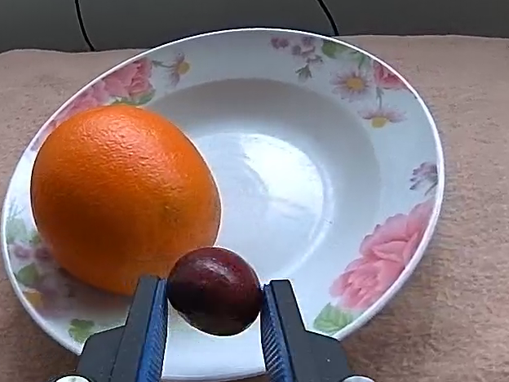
Q: Turn the image a quarter turn anticlockwise: which of the dark plum or the plated orange seen at (124, 198) is then nearer the left-hand edge?
A: the plated orange
Q: If the picture were mirrored top-to-bottom, would the plated orange seen at (124, 198) then sit nearer the bottom edge than the dark plum?
A: yes
Q: Does moving the plated orange seen at (124, 198) a short way to the right in the image take it farther from the dark plum?
A: no
Q: To bring the dark plum toward the plated orange seen at (124, 198), should the gripper drag it leftward in the image?
A: yes
Q: Of the two upright gridlines in a rule-of-thirds overlay, which one, right or left, is more distant from the flowered plate seen at (401, 141)?
A: left
Q: Suppose the image is mirrored so that its top and bottom trade places. Is the flowered plate seen at (401, 141) then on the left or right side?
A: right
